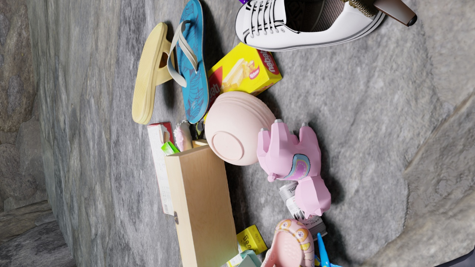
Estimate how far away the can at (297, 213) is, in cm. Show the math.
Opposite edges: (287, 183), (321, 237)
Actual size across the line of sight: about 11.4 cm
Apparent size = sqrt((321 - 287)^2 + (237 - 183)^2) = 64 px
Focal length: about 340 px
Depth = focal length * actual size / apparent size = 340 * 11.4 / 64 = 60.6 cm
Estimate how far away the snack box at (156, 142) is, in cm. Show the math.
Opposite edges: (155, 123), (173, 215)
Actual size across the line of sight: about 27.6 cm
Apparent size = sqrt((173 - 155)^2 + (215 - 123)^2) = 94 px
Depth = focal length * actual size / apparent size = 340 * 27.6 / 94 = 99.8 cm
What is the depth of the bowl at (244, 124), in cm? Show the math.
Opposite edges: (252, 95), (225, 161)
Actual size across the line of sight: about 13.5 cm
Apparent size = sqrt((252 - 225)^2 + (161 - 95)^2) = 71 px
Depth = focal length * actual size / apparent size = 340 * 13.5 / 71 = 64.6 cm
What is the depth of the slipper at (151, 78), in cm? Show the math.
Opposite edges: (165, 23), (144, 124)
Actual size across the line of sight: about 27.0 cm
Apparent size = sqrt((165 - 144)^2 + (124 - 23)^2) = 103 px
Depth = focal length * actual size / apparent size = 340 * 27.0 / 103 = 89.1 cm
